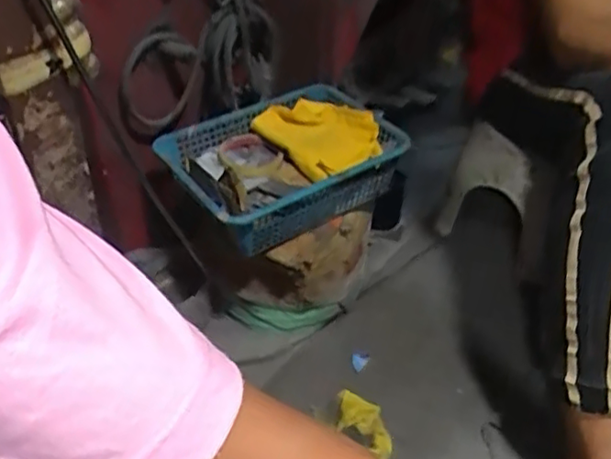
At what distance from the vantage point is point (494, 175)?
1.003 m

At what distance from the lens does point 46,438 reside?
194 millimetres

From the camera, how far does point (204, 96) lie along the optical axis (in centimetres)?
97.8

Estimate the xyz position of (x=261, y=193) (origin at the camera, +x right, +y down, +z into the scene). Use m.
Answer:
(-0.062, -0.050, 0.853)

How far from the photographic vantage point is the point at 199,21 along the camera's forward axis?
92.6 cm

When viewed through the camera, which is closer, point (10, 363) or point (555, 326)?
point (10, 363)

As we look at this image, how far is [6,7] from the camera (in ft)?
1.332

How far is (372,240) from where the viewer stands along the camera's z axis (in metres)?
1.180

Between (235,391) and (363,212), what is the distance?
28.62 inches

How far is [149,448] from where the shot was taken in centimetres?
20.1

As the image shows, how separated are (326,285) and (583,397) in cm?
40.1

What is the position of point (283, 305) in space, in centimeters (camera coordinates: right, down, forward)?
(-3.4, 11.3, 92.0)

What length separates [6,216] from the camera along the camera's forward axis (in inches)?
7.89

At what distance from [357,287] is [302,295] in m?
0.158

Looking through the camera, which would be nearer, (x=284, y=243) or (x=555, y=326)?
(x=555, y=326)

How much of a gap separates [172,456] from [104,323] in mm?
50

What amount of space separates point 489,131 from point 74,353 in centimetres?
94.7

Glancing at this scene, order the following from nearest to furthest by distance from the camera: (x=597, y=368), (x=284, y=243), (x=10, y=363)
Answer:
1. (x=10, y=363)
2. (x=597, y=368)
3. (x=284, y=243)

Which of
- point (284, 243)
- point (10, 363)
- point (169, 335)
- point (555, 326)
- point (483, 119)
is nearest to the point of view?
point (10, 363)

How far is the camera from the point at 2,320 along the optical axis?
18.5cm

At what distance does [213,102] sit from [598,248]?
24.46 inches

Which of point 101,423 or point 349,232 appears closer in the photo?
point 101,423

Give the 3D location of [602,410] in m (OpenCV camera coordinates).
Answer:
(0.303, 0.185, 0.630)
